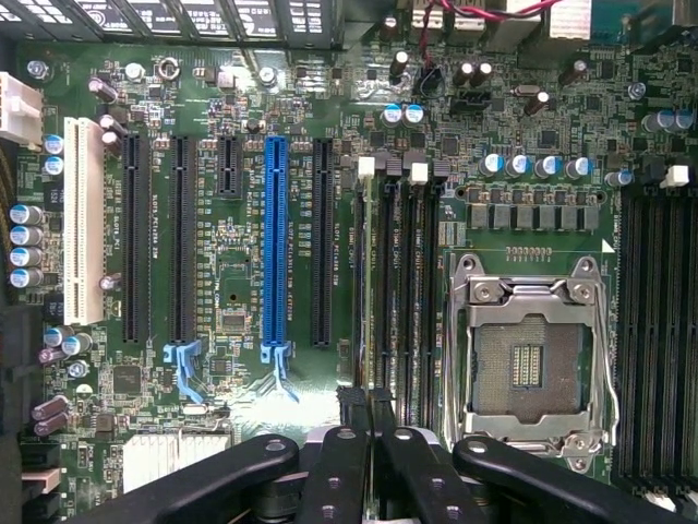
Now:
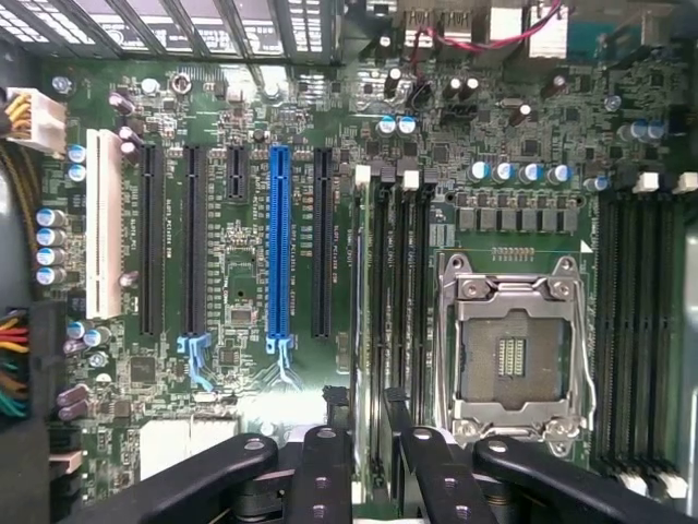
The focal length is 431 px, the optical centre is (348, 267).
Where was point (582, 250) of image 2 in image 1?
[604, 250]
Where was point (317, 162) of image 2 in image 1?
[317, 154]
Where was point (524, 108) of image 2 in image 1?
[541, 95]
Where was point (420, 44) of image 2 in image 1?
[429, 24]
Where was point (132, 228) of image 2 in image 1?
[115, 226]
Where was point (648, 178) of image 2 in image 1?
[677, 171]
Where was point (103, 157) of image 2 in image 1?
[81, 148]
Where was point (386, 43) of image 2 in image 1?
[392, 24]
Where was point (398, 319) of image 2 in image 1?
[405, 325]
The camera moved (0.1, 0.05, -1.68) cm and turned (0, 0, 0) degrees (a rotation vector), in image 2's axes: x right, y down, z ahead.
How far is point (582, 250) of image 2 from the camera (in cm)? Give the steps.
Same point in image 1: (604, 250)
Lens distortion: small
With the camera's turn undone = (604, 250) rotated by (0, 0, 0) degrees = (604, 250)
Shift in x = 604 - 582 = 22 px
Pixels from centre = 604 - 348 = 256 px
Depth = (focal length * move right - pixels from centre * move ahead) / shift = (431 * 0.1 - 256 * (-1.68)) / 22 = (43.1 - (-430.08)) / 22 = 473.18 / 22 = 21.5 cm
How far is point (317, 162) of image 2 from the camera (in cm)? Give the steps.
Same point in image 1: (317, 154)
Lens distortion: small
With the camera's turn undone = (317, 154) rotated by (0, 0, 0) degrees = (317, 154)
Shift in y = 154 - 162 = -8 px, too small to triangulate
Estimated depth ≈ 20.1 cm
